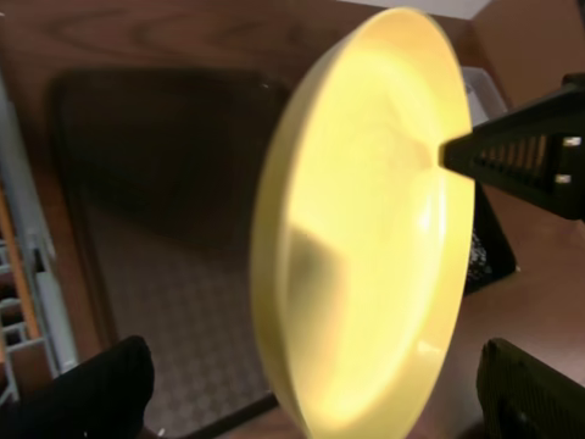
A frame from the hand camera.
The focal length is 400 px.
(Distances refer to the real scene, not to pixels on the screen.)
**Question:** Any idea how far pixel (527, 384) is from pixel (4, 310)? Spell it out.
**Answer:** thirty-eight centimetres

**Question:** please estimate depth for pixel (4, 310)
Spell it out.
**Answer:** thirty-three centimetres

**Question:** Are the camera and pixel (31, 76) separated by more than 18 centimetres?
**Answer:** yes

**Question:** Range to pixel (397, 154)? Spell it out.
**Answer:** twenty centimetres

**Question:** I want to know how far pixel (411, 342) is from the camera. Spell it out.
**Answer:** twenty-two centimetres

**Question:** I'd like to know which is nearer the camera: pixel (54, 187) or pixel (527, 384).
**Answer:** pixel (527, 384)

